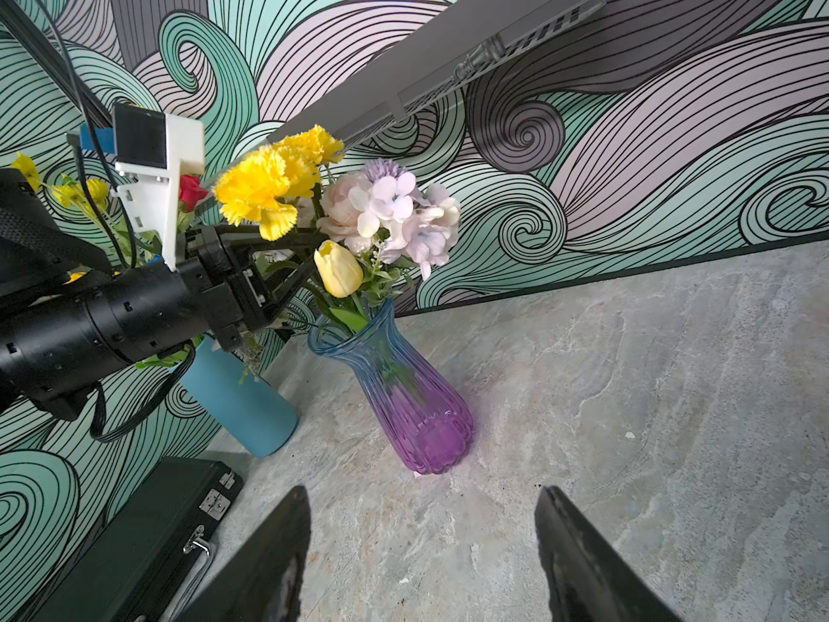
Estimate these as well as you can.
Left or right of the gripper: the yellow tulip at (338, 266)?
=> left
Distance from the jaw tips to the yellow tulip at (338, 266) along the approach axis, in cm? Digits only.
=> 19.1
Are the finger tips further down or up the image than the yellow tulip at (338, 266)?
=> down
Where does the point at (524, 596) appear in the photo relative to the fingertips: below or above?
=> below
